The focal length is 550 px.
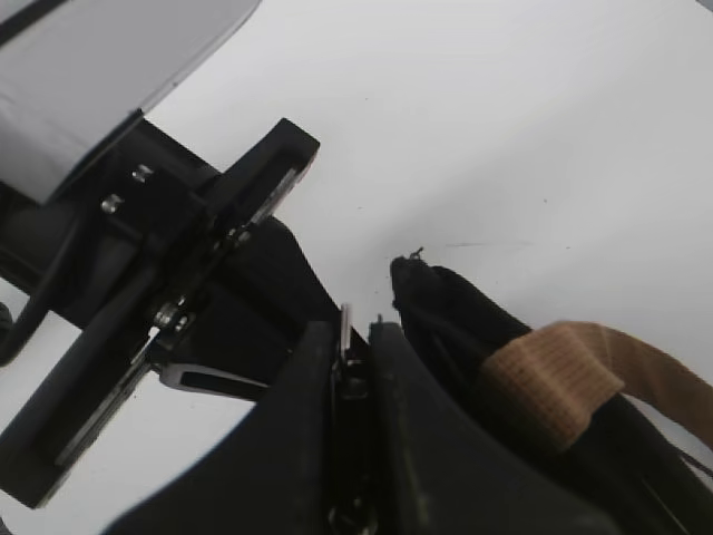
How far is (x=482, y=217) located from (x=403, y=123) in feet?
0.315

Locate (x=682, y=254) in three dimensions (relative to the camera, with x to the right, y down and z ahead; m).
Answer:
(0.186, 0.004, 0.317)

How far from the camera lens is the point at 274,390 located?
0.288 feet

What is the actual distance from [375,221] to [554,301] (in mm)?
126

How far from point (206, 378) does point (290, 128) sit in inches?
4.33

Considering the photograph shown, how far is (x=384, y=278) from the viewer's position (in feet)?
1.171

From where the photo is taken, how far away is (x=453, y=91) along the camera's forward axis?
397mm

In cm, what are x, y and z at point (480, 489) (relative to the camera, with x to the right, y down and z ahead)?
(1.4, 2.7, 6.2)

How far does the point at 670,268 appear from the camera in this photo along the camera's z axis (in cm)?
31.6

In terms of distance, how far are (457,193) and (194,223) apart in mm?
245

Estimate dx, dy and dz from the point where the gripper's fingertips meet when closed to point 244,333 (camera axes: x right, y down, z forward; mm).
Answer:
(-32, -1, 36)

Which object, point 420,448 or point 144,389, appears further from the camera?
point 144,389

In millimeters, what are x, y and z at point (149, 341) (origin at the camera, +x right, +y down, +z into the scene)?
(-59, 27, 156)

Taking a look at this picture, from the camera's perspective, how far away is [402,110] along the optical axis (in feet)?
1.322

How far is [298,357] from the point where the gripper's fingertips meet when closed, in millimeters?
25

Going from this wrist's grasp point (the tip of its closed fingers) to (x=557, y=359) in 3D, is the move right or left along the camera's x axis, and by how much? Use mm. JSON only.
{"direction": "right", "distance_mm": 55}

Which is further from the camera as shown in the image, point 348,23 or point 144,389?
point 348,23

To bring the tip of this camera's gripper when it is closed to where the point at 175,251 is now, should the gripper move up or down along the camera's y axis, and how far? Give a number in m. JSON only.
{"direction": "up", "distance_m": 0.024}

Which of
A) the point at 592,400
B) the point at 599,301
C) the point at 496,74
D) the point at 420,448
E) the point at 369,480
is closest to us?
the point at 420,448

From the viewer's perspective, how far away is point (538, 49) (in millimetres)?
392

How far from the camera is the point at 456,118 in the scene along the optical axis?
0.388m

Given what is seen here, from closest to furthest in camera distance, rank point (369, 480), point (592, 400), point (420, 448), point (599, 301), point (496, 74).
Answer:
1. point (420, 448)
2. point (369, 480)
3. point (592, 400)
4. point (599, 301)
5. point (496, 74)

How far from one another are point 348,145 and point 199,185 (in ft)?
0.797

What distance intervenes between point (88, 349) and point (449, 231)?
0.838ft

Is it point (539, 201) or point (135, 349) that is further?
point (539, 201)

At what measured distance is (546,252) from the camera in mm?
337

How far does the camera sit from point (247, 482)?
64 mm
